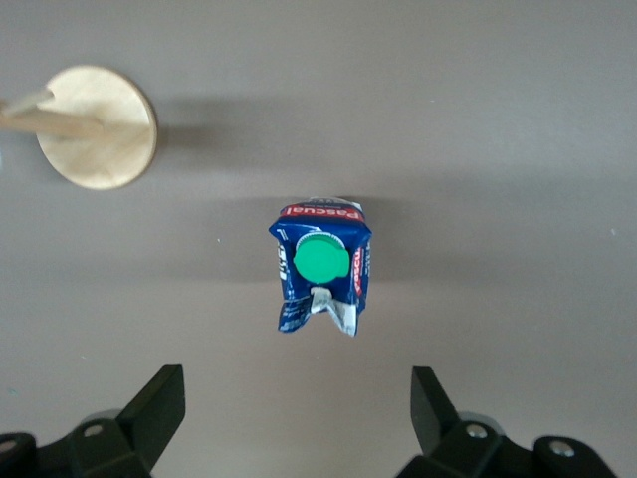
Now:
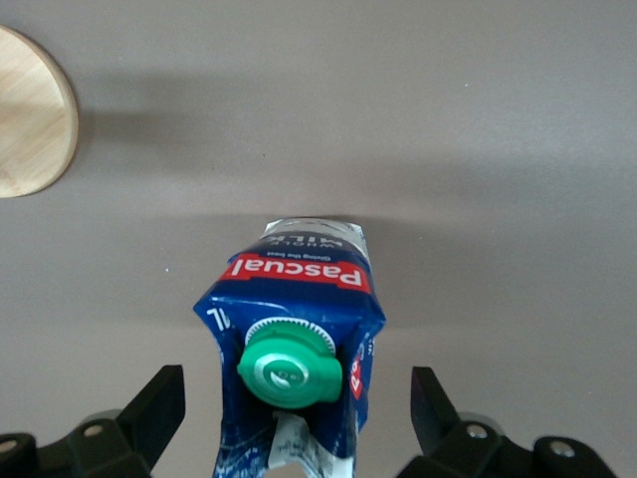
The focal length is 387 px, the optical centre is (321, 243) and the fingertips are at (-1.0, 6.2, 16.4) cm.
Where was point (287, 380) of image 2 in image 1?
[320, 263]
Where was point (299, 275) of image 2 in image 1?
[323, 214]
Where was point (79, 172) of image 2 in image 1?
[156, 170]
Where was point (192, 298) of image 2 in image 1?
[237, 261]
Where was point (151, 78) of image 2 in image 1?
[209, 102]
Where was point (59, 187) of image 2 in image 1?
[141, 182]
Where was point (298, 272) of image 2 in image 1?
[323, 212]
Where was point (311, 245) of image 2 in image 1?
[328, 202]
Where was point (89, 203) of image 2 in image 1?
[162, 192]
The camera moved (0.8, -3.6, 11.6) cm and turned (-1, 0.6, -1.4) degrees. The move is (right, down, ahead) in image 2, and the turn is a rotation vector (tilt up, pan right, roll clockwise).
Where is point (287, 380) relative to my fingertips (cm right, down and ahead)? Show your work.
In image 1: (320, 263)
Lens distortion: small
Corrected for the turn = (320, 263) rotated by (1, -0.6, 1.4) degrees = (316, 256)
Parallax in y = 256 - 380 = -124 px
Pixels from centre = 256 - 243 = 13 px
Depth = (focal length * move down - pixels from centre * move ahead) / parallax = (387 * (-3.6) - 13 * 11.6) / (-124) = (-1393.2 - 150.8) / (-124) = -1544 / (-124) = 12.5 cm
Right of the camera = (x - centre x) * depth / focal length = (287 - 321) * 12.5 / 387 = -1.1 cm
Down from the camera = (y - centre y) * depth / focal length = (380 - 243) * 12.5 / 387 = 4.4 cm
Offset = (right, down, depth) - fingertips = (-1.1, 4.4, 12.5) - (-1.0, 6.2, 16.4) = (-0.1, -1.8, -3.9) cm
Between the fingers? no
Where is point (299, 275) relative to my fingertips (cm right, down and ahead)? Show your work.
In image 1: (323, 214)
Lens distortion: small
Corrected for the turn = (323, 214) rotated by (1, -0.6, 1.4) degrees = (320, 207)
Parallax in y = 207 - 275 = -68 px
Pixels from centre = 207 - 243 = -36 px
Depth = (focal length * move down - pixels from centre * move ahead) / parallax = (387 * (-3.6) - (-36) * 11.6) / (-68) = (-1393.2 - (-417.6)) / (-68) = -975.6 / (-68) = 14.3 cm
Right of the camera = (x - centre x) * depth / focal length = (299 - 321) * 14.3 / 387 = -0.8 cm
Down from the camera = (y - centre y) * depth / focal length = (275 - 243) * 14.3 / 387 = 1.2 cm
Offset = (right, down, depth) - fingertips = (-0.8, 1.2, 14.3) - (-1.0, 6.2, 16.4) = (0.2, -5.0, -2.1) cm
Between the fingers? no
